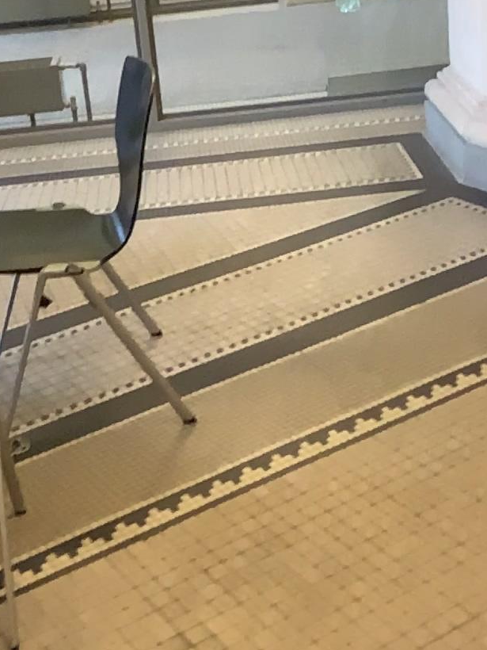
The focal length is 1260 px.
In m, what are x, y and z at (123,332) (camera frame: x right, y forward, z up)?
(-0.30, 3.14, -0.02)

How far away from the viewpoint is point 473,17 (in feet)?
14.1

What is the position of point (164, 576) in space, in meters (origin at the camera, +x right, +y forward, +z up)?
(-0.16, 2.56, -0.49)

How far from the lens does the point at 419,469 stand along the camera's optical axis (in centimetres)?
282

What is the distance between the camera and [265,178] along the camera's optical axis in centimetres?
463

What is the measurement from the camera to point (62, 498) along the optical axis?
111 inches

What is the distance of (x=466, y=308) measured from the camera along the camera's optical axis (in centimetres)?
352

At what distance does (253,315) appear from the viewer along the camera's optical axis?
3.61 meters

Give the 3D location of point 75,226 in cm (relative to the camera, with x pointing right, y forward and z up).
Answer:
(-48, 359, 28)

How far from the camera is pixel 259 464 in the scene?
2911mm

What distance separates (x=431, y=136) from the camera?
15.2ft

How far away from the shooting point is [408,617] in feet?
7.80
